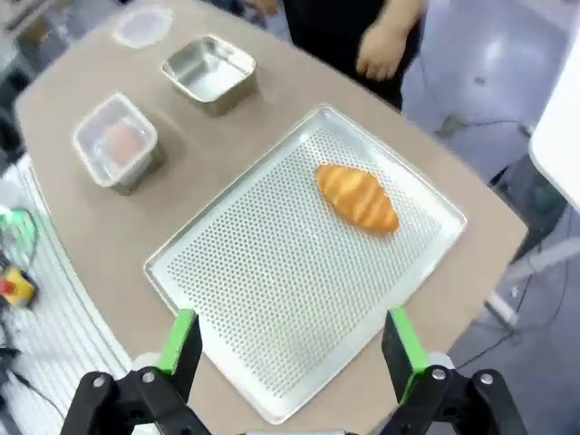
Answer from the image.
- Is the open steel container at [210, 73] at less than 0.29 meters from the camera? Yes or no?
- no
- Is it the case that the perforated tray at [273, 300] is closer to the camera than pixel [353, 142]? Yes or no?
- yes
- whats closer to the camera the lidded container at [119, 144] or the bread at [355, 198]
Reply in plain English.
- In the depth comparison of the lidded container at [119, 144] and the bread at [355, 198], the closer one is the bread.
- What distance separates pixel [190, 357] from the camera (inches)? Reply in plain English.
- From the lens, pixel [190, 357] is about 4.5 inches away.
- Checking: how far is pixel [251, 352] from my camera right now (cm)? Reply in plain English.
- Pixel [251, 352] is at a depth of 42.8 centimeters.
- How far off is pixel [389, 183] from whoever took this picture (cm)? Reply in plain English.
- In this image, the depth of pixel [389, 183] is roughly 49.1 centimeters.
